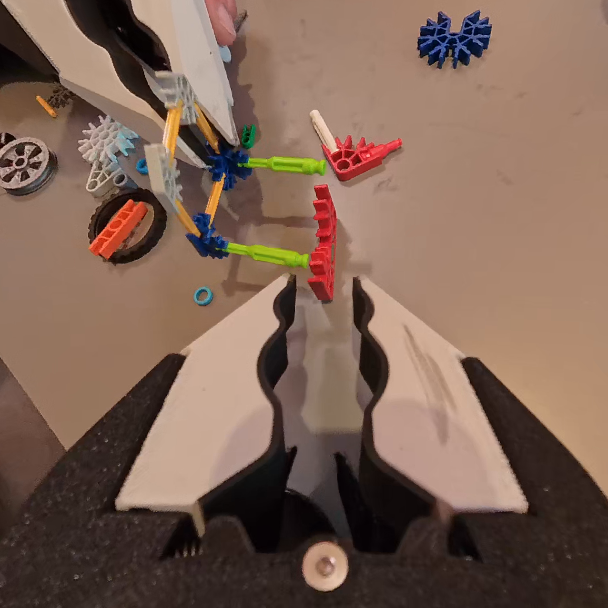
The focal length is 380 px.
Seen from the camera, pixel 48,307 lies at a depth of 22.2 centimeters.
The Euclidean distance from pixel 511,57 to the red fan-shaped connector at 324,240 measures 14.3 centimeters.
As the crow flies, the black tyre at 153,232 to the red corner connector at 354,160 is 11.2 centimeters.
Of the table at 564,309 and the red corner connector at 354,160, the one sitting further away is the red corner connector.
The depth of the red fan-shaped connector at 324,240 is 17.6 centimeters.
